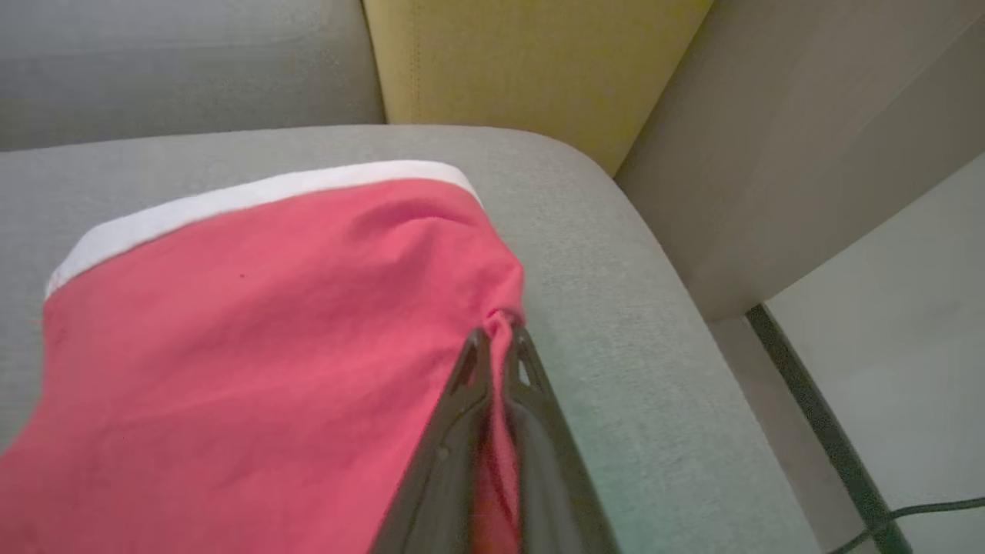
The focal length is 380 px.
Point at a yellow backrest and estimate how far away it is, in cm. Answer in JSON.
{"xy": [524, 62], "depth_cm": 33.0}
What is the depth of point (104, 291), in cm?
16.8
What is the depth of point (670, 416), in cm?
18.0
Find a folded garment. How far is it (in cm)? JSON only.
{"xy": [253, 323], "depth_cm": 15.5}
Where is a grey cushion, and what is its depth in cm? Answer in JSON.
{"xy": [662, 323], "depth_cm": 21.2}
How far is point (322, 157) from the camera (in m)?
0.257
